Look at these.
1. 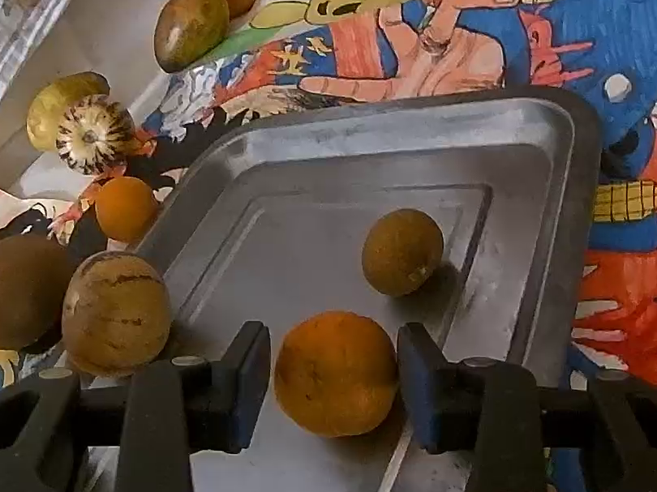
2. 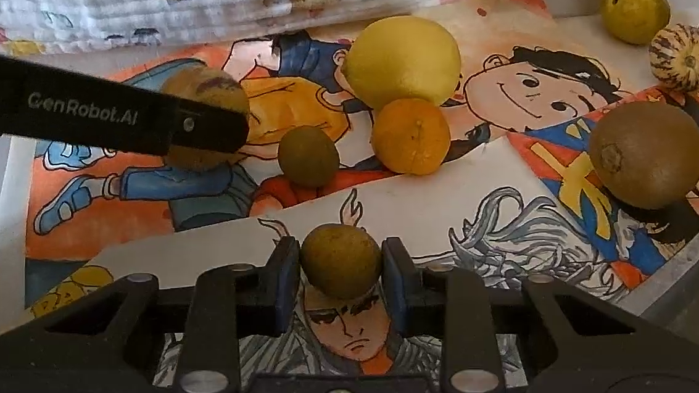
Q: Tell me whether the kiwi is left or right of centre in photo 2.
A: Right.
